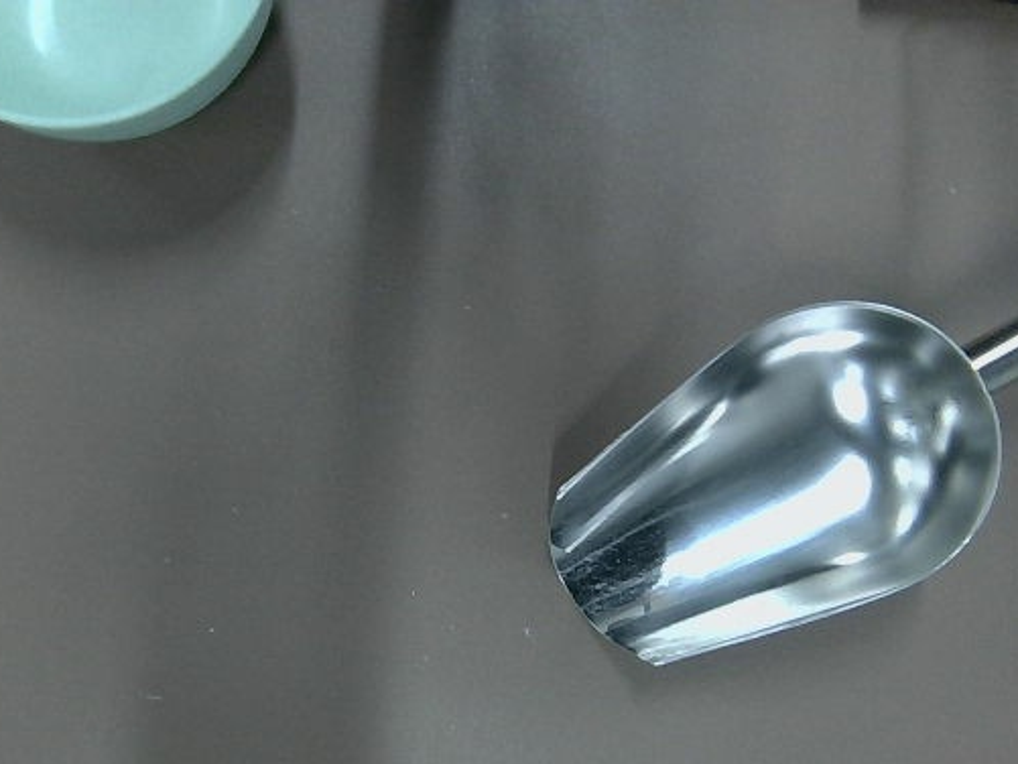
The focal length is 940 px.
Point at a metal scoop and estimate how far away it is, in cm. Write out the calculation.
Pixel: (815, 472)
Endpoints: (794, 311), (888, 592)
Size in pixels = √((888 − 794)² + (592 − 311)²) = 296 px
Real size ≈ 9.7 cm
Distance from the camera = focal length × real size / size in pixels = 940 × 9.7 / 296 = 30.8 cm
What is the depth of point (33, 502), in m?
0.343
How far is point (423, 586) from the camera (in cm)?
34.1
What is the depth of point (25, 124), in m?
0.292
